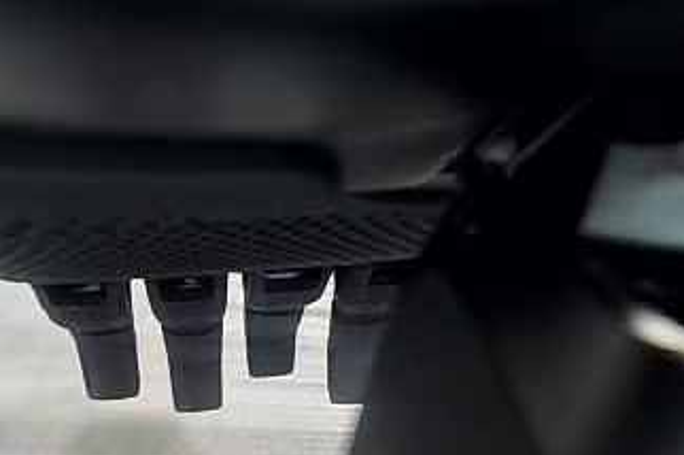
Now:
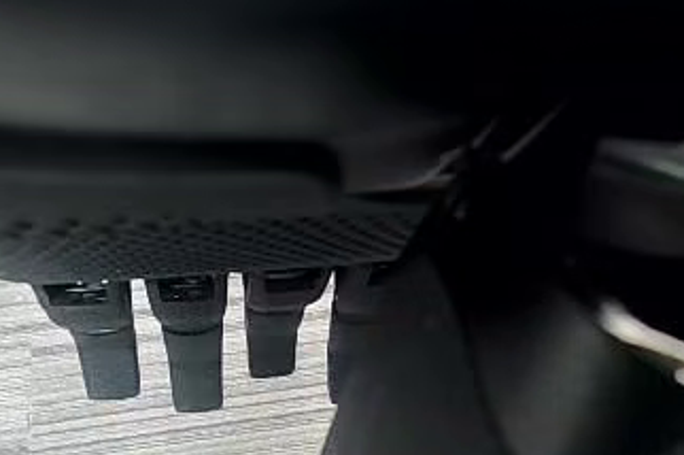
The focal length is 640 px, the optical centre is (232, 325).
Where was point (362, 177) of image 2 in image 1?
on the gripper
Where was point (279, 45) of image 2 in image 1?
on the gripper
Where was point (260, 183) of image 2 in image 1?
on the gripper
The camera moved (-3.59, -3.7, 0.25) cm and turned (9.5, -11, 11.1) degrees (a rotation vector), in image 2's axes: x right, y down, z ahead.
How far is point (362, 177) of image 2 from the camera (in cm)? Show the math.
Same point in image 1: it moves with the camera, so can't triangulate
Depth ≈ 6.5 cm
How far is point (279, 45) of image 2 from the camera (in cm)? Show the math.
Same point in image 1: it moves with the camera, so can't triangulate
Depth ≈ 5.4 cm
